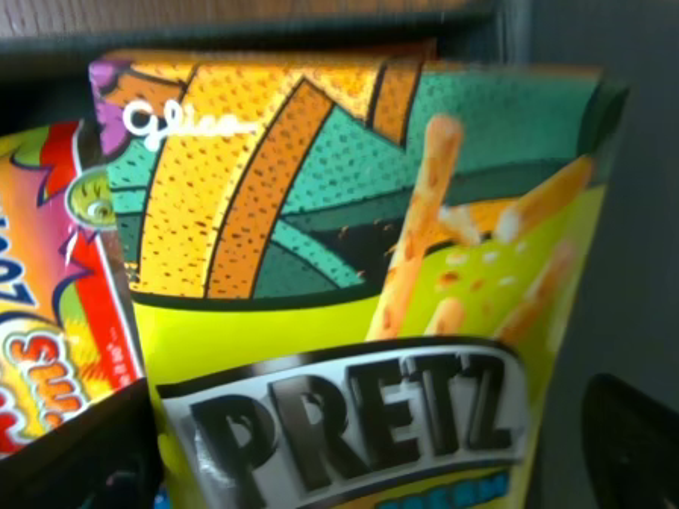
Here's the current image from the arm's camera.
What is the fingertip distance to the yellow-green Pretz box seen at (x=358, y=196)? 4.8 centimeters in a straight line.
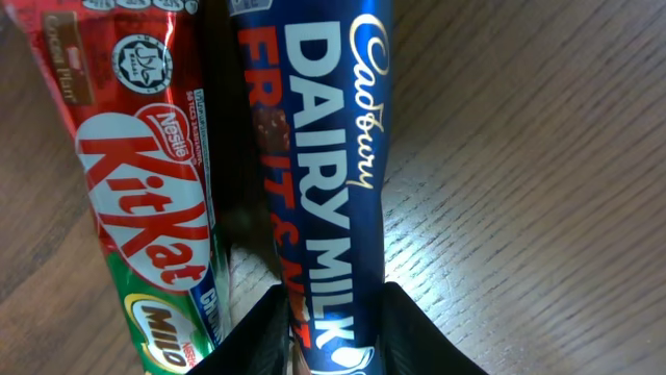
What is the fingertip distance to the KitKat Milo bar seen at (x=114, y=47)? 7.9 centimeters in a straight line.
